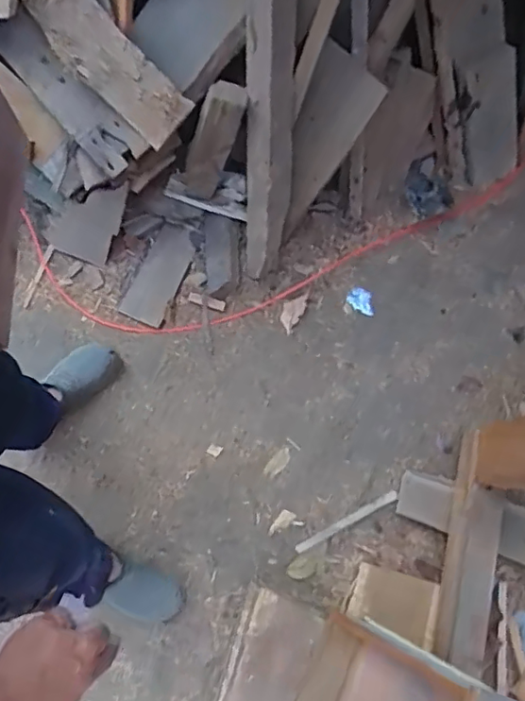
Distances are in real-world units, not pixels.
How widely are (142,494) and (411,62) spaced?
117.4 centimetres

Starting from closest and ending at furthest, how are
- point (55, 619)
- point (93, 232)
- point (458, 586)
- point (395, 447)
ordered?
point (55, 619), point (458, 586), point (395, 447), point (93, 232)

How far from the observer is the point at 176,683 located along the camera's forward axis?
117.6cm

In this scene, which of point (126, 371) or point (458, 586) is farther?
point (126, 371)

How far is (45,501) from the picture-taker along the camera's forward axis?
0.779 m

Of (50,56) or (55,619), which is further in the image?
(50,56)

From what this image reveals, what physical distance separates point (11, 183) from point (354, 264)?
2.843 feet

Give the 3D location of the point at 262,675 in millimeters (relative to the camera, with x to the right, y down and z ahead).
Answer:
(-1, 660, 1128)

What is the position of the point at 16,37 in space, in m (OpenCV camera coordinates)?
(-0.562, -0.716, 1.270)

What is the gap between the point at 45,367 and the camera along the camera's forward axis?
130.3cm

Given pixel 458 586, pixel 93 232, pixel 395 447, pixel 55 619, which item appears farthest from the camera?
pixel 93 232

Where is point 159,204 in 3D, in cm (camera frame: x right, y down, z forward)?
(-25.9, -36.6, 139.5)

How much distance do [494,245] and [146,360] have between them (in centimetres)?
92.6

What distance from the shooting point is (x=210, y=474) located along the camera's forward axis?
1286mm

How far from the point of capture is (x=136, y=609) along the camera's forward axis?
3.903ft

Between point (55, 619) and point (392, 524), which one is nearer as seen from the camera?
point (55, 619)

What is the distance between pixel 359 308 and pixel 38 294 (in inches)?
31.42

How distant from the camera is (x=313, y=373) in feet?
4.392

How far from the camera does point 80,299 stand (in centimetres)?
137.7

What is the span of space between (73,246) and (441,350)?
0.973 meters

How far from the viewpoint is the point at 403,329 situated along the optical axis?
4.540 ft

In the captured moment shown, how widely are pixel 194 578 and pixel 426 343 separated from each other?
77.6 centimetres

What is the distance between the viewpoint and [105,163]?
1.211 m
